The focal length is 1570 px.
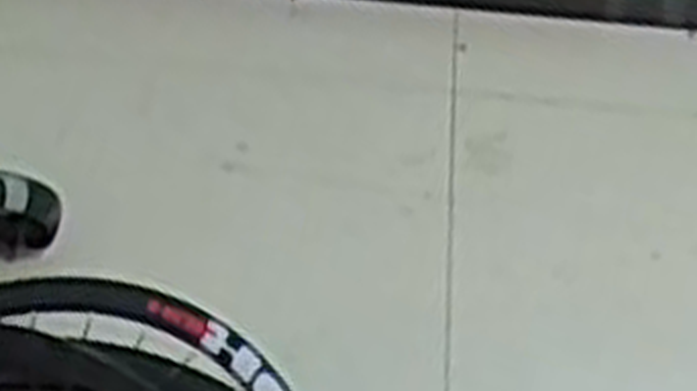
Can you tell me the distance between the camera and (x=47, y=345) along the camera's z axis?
1167 millimetres

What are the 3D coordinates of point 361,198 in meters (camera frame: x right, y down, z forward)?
(0.012, 0.003, 1.413)

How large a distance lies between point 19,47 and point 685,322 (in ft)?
2.171

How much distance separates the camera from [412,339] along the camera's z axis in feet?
4.335

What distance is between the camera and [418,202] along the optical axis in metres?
1.413

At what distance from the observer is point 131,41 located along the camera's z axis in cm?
143.9

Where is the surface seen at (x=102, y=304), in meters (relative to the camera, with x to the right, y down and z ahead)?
(-0.175, 0.077, 1.116)

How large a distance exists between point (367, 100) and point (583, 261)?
0.827ft

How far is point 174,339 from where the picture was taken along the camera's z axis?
112.6 cm

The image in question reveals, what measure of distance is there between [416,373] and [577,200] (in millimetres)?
236

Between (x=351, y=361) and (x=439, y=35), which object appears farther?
(x=439, y=35)

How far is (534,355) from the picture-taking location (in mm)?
1298

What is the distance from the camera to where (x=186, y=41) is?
1414 millimetres

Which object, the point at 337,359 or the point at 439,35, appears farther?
the point at 439,35

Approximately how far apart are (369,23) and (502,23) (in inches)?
4.83

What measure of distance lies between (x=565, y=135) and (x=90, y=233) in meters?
0.462

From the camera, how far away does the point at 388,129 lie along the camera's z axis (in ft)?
4.759

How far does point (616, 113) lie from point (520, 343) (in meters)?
0.302

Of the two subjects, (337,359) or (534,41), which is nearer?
(337,359)

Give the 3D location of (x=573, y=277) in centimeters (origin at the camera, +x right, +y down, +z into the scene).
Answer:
(19.3, 7.1, 135.5)

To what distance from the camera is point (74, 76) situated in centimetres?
146.6
